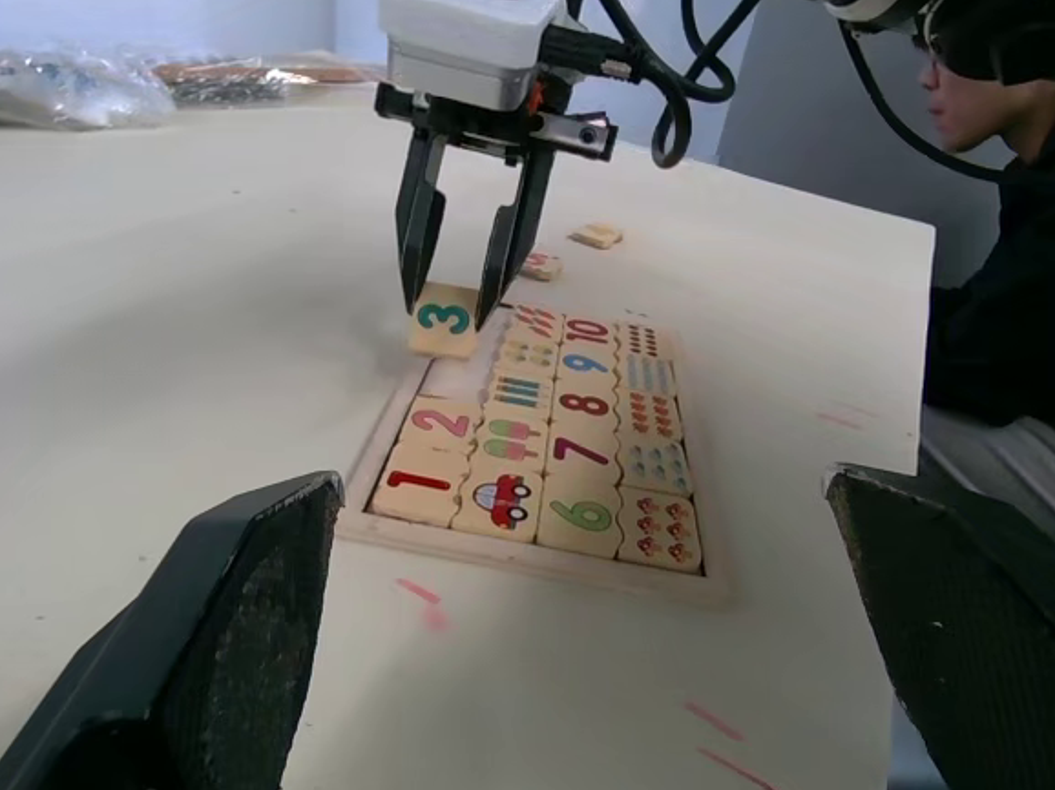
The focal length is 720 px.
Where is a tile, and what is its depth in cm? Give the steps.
Pixel: (442, 331)
Opposite edges: (440, 357), (449, 284)
Size in the image = sqrt((449 - 440)**2 + (357 - 284)**2) = 74 px
Physical size ~ 3.2 cm
Distance = focal length * physical size / size in the image = 720 * 3.2 / 74 = 31.1 cm
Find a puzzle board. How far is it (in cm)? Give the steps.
Pixel: (544, 455)
Opposite edges: (385, 409), (706, 469)
Size in the image = sqrt((706 - 385)**2 + (469 - 409)**2) = 327 px
Physical size ~ 12.9 cm
Distance = focal length * physical size / size in the image = 720 * 12.9 / 327 = 28.4 cm
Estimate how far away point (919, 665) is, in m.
0.081
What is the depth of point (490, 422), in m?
0.285
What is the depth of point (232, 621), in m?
0.066
